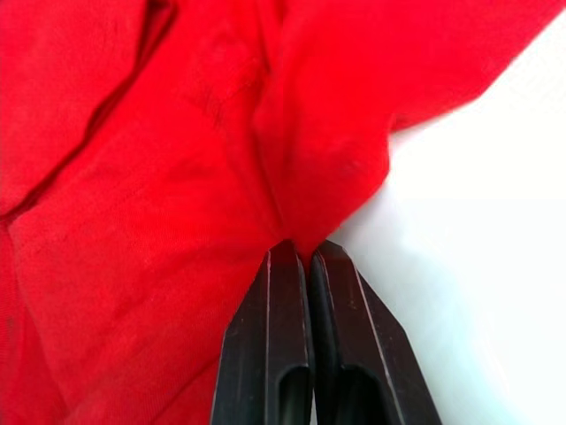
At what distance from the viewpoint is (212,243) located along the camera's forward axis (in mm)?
101

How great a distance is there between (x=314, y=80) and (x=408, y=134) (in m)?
0.027

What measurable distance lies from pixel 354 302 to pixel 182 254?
0.184ft

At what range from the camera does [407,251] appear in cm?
8.8

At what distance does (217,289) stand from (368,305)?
4.8cm

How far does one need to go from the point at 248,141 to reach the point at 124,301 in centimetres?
6.0

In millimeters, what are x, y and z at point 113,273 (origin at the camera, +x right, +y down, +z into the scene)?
(-52, 19, 105)

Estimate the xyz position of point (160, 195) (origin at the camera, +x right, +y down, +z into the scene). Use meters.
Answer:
(-0.038, -0.004, 0.107)

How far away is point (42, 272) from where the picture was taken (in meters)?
0.111

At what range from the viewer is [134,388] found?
3.75 inches

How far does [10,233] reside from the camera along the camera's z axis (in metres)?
0.118

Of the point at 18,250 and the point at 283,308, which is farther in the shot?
the point at 18,250

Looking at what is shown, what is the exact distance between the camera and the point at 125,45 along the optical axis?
0.358ft

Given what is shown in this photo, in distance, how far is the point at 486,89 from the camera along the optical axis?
82 mm

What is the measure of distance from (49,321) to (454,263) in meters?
0.121

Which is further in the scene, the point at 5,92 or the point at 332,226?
the point at 5,92

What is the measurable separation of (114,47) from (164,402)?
0.108m

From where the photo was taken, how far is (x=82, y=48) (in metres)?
0.111

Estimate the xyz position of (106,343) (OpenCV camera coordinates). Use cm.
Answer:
(-5.3, 4.0, 10.2)

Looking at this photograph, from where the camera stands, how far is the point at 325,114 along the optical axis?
0.264 ft
